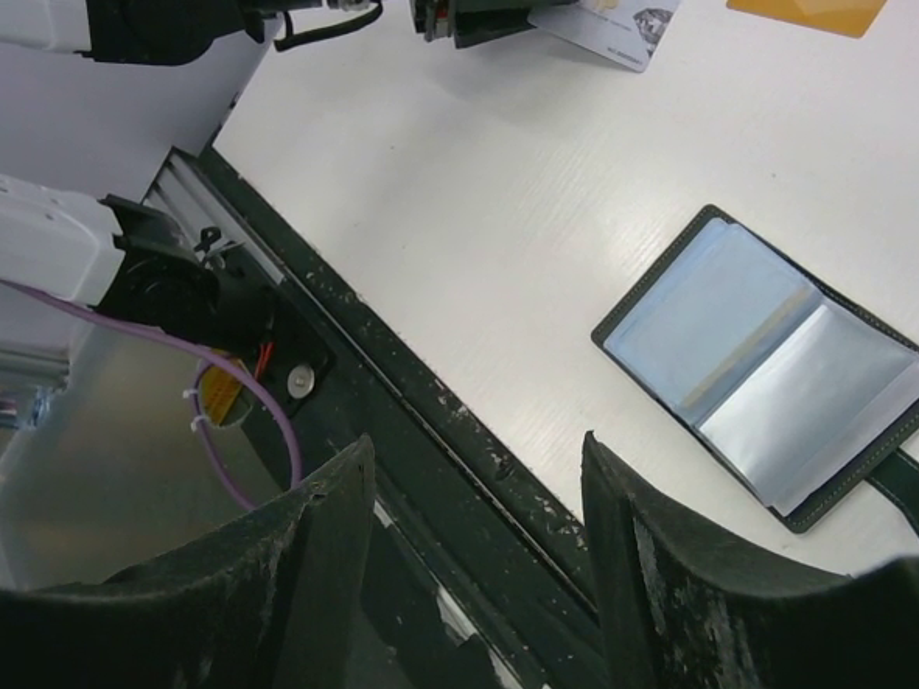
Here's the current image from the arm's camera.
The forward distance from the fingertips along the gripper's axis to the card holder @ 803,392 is 10.8 cm.
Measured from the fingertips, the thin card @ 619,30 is 37.0 cm away.
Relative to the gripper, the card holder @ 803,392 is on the right.
